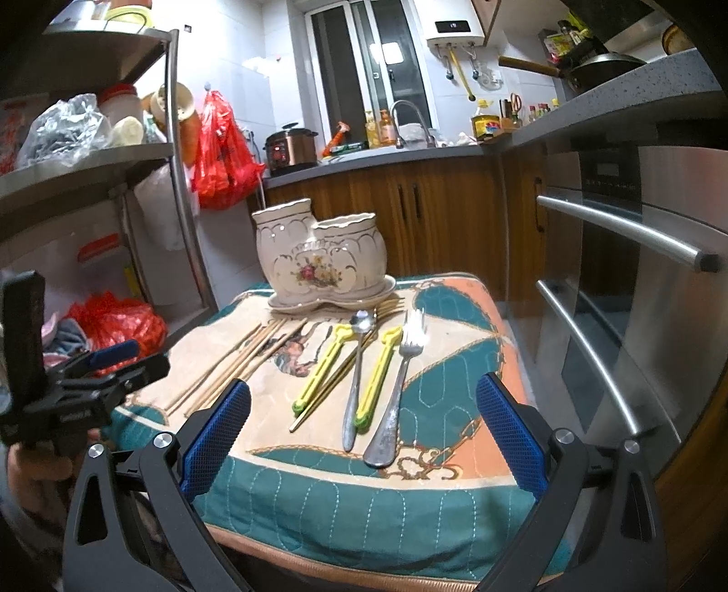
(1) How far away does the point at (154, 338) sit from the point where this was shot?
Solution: 0.46 metres
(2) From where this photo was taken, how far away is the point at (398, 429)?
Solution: 0.18 metres
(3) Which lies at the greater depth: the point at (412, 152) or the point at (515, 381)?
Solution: the point at (412, 152)
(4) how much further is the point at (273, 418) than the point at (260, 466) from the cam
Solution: 0.05 metres
